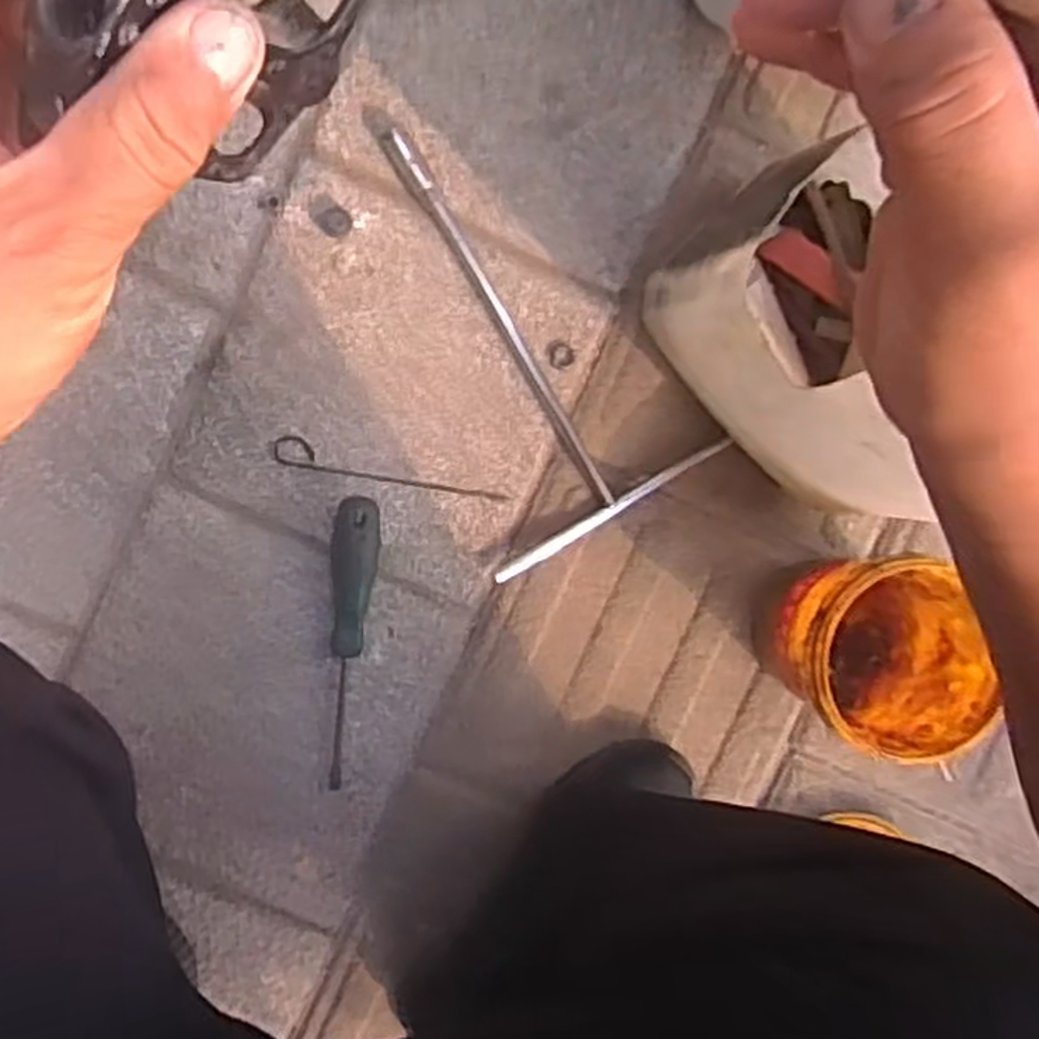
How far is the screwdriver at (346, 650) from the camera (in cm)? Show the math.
Edges: (360, 496), (328, 788)
True span across the view ≈ 20.8 cm
Span in pixels = sqrt((360 - 328)^2 + (788 - 496)^2) = 294 px
Focal length ≈ 1000 px
Depth = focal length * true span / span in pixels = 1000 * 20.8 / 294 = 70.7 cm
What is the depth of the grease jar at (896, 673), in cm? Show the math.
Edges: (765, 660), (992, 660)
True span across the view ≈ 15.5 cm
Span in pixels = 992 - 765 = 227 px
Depth = focal length * true span / span in pixels = 1000 * 15.5 / 227 = 68.3 cm
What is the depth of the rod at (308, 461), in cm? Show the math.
Edges: (269, 446), (507, 498)
True span across the view ≈ 17.5 cm
Span in pixels = sqrt((507 - 269)^2 + (498 - 446)^2) = 244 px
Depth = focal length * true span / span in pixels = 1000 * 17.5 / 244 = 71.7 cm
